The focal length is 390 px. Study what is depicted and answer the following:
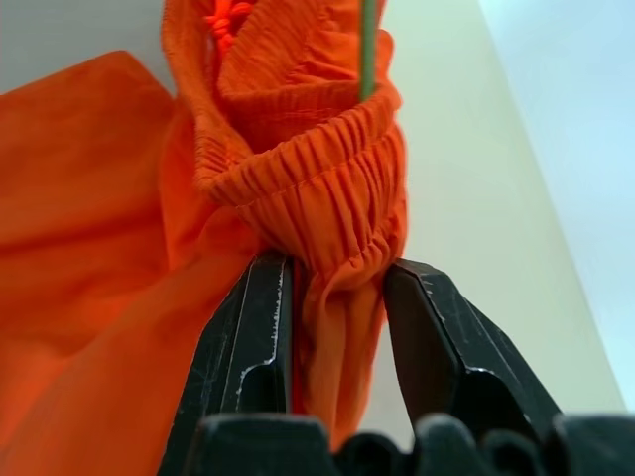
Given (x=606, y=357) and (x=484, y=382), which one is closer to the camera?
(x=484, y=382)

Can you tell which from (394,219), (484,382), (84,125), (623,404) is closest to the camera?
(484,382)

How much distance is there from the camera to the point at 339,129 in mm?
72

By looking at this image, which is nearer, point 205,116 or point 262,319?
point 262,319

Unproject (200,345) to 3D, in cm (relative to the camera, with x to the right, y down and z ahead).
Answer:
(-1.8, 1.8, 6.3)

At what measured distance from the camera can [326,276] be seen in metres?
0.08

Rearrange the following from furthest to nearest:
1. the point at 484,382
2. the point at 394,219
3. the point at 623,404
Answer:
1. the point at 623,404
2. the point at 394,219
3. the point at 484,382

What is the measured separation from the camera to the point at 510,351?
63mm

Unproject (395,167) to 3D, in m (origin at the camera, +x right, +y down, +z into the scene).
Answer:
(0.017, -0.014, 0.081)

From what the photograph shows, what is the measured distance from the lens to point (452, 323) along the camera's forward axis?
0.07 meters

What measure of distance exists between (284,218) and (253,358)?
27 mm

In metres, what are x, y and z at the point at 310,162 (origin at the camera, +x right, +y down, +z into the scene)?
(0.000, -0.013, 0.071)

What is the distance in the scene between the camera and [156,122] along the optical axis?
0.670ft

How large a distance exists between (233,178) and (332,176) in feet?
0.06

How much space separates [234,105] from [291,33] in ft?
0.09

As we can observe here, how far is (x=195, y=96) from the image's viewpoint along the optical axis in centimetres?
10.1

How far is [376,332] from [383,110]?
50 mm

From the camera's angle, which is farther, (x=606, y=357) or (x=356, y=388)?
(x=606, y=357)

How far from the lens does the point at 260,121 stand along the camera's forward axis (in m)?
0.10

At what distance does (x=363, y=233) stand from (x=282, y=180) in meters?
0.02

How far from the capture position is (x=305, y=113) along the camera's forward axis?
0.10 metres

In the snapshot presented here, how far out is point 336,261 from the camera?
7.9 cm

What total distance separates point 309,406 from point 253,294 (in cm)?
3.3
